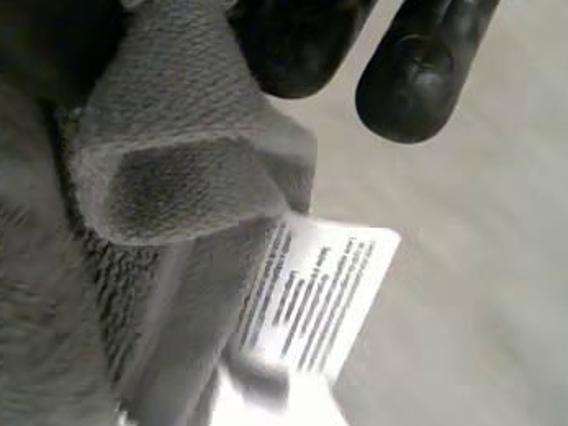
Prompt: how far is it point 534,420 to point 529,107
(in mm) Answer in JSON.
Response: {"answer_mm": 251}

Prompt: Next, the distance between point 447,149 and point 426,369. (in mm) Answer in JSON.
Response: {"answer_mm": 189}

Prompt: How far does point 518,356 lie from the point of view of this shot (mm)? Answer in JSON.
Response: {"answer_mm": 561}

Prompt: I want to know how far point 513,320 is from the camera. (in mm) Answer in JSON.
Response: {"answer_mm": 561}

